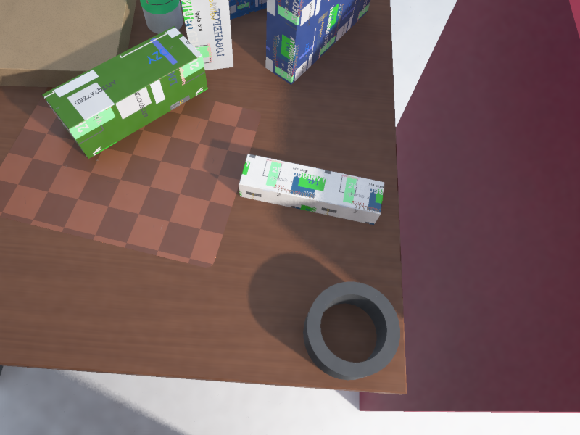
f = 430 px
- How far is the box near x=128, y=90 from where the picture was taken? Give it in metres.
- 0.575 metres
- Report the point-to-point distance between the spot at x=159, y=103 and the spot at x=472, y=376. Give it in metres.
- 0.607 metres
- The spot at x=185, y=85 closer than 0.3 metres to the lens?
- no
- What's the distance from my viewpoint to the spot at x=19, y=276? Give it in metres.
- 0.537 metres
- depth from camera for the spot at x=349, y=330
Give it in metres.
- 0.536 metres
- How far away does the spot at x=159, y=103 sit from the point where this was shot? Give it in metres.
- 0.622 metres
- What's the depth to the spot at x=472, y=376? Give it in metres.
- 0.643 metres
